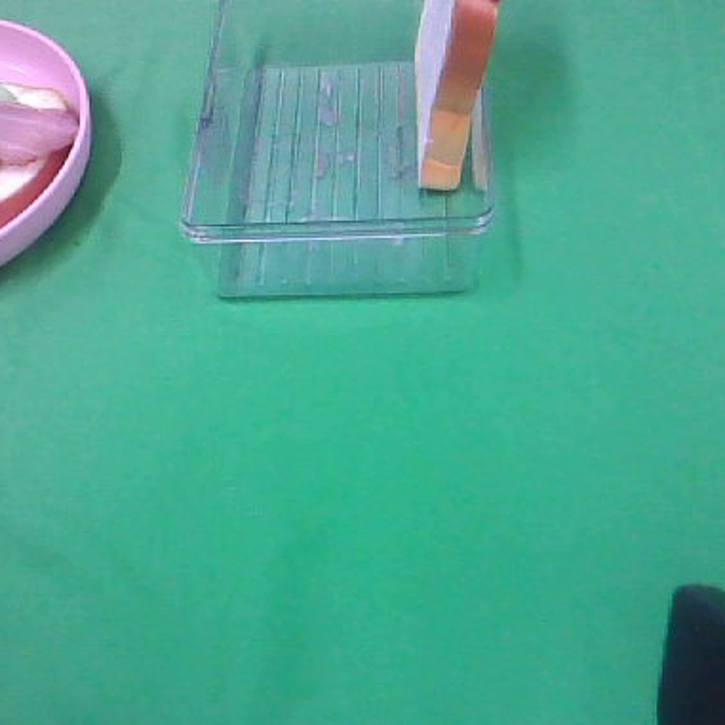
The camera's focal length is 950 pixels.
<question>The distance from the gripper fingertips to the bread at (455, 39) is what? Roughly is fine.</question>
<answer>I'd put it at 34 cm.</answer>
